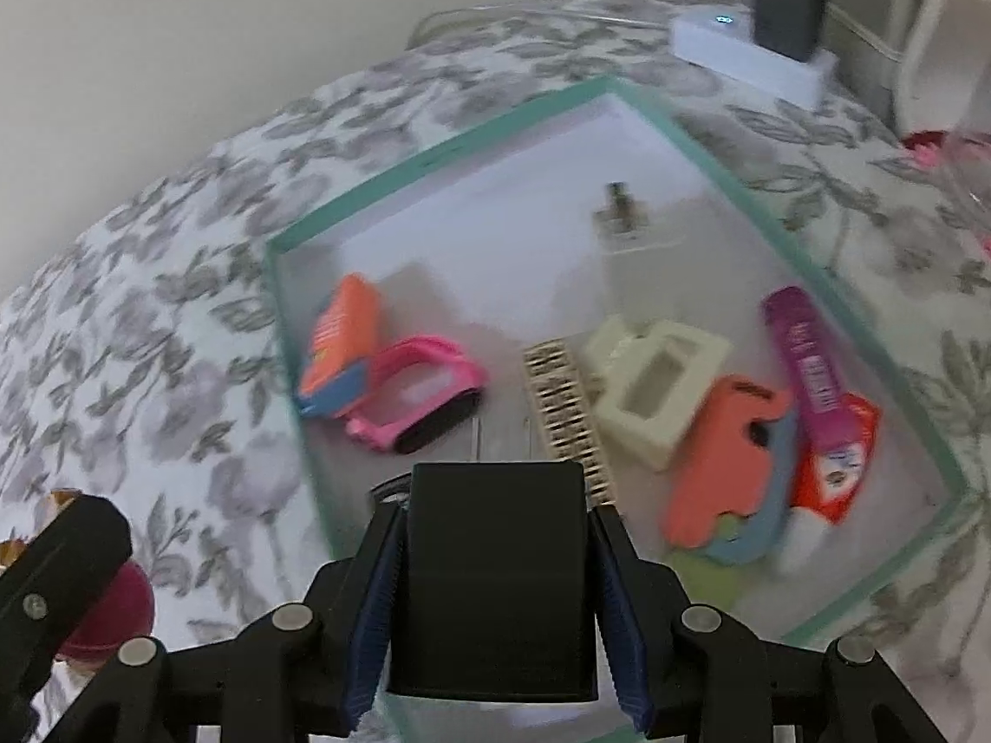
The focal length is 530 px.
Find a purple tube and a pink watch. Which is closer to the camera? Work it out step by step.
Purple tube: pixel (791, 316), depth ≈ 20.3 cm
Pink watch: pixel (444, 409), depth ≈ 22.6 cm
Comparison: 20.3 < 22.6
Closer to the camera: purple tube
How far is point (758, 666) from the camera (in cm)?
6.1
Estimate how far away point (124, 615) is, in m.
0.093
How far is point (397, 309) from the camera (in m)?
0.278
